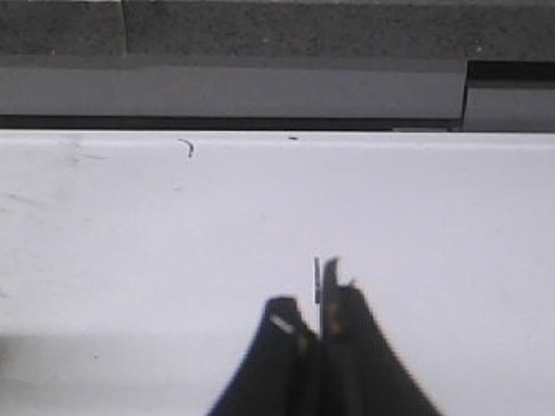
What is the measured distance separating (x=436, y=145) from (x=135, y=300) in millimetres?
241

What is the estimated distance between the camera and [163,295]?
1.351 ft

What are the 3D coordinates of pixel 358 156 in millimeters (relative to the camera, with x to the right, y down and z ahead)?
(53, -34, 533)

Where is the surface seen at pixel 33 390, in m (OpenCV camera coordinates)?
(-0.103, 0.076, 0.358)

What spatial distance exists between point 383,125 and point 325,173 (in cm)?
8.0

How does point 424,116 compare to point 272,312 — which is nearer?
point 272,312

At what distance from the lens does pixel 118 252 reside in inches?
17.44

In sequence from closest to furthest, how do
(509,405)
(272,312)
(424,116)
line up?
1. (272,312)
2. (509,405)
3. (424,116)

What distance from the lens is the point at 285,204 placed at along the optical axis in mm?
484

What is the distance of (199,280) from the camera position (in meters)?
0.423

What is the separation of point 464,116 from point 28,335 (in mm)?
327

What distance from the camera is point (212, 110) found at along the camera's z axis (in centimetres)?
56.4

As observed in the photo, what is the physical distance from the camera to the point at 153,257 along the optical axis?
0.439 m

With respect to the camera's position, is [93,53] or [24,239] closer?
[24,239]

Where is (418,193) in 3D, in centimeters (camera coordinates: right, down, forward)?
(8.6, -0.9, 49.5)

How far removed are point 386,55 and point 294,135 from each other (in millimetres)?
86

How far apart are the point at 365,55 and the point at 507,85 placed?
10.5 centimetres

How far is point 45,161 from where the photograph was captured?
526 mm

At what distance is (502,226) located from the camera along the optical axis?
466 mm

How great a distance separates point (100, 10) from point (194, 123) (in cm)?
10.4

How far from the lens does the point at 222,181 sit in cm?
50.5

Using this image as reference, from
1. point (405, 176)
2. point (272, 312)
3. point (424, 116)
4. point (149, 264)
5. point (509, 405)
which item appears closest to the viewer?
point (272, 312)
